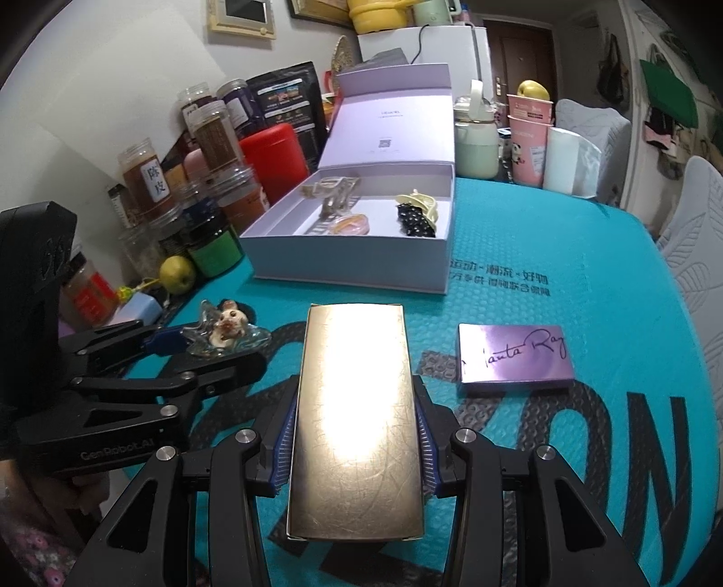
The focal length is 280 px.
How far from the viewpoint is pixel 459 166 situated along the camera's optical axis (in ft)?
1.424

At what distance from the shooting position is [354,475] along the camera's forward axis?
79 millimetres

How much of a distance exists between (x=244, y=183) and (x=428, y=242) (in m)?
0.278

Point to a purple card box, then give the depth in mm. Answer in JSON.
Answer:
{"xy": [515, 357], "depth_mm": 171}

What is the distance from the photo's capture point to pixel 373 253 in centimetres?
24.5

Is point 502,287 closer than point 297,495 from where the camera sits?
No

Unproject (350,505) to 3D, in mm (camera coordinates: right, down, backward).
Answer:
(-2, 62, -72)

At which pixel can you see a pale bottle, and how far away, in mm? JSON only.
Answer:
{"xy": [475, 145], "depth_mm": 390}

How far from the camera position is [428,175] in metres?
0.374

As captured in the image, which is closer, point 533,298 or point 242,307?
point 533,298

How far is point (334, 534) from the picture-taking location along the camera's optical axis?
0.065m

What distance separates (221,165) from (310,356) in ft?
1.172

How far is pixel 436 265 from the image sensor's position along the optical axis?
0.231 meters

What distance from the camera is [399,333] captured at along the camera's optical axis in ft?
0.383

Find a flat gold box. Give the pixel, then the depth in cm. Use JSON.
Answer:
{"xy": [357, 384], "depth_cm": 10.2}

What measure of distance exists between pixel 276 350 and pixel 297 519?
0.583ft

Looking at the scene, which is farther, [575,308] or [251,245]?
[251,245]

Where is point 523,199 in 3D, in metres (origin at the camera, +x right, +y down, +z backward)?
(0.260, -0.168, -0.351)

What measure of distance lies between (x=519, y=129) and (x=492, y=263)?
0.303 meters

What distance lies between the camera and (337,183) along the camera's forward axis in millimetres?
353
